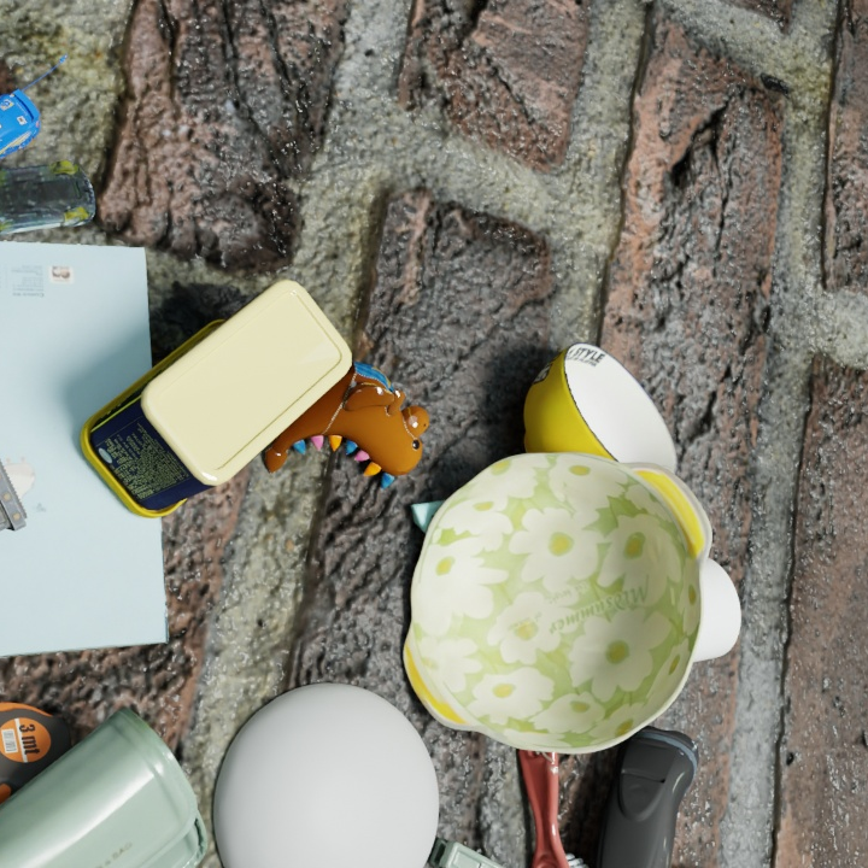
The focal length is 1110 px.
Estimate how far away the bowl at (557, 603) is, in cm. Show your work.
Edges: (410, 603), (705, 603)
Real span: about 19.1 cm
Span in pixels = 705 - 410 = 295 px
Distance from the camera = focal length * real span / span in pixels = 1110 * 19.1 / 295 = 71.9 cm
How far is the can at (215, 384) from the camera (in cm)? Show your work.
Edges: (109, 489), (324, 315)
Real span: about 16.4 cm
Span in pixels = sqrt((324 - 109)^2 + (489 - 315)^2) = 277 px
Distance from the camera = focal length * real span / span in pixels = 1110 * 16.4 / 277 = 65.7 cm
